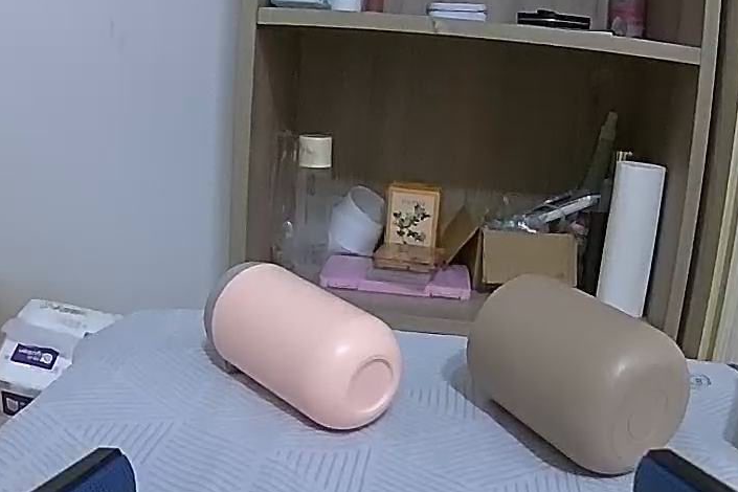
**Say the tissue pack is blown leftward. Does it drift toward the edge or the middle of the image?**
the edge

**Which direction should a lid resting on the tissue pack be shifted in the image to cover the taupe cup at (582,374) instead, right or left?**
right

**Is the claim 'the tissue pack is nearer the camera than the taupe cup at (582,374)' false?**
yes

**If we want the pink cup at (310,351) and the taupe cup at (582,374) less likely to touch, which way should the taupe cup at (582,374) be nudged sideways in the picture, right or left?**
right

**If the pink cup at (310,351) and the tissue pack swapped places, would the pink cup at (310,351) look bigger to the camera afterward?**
no

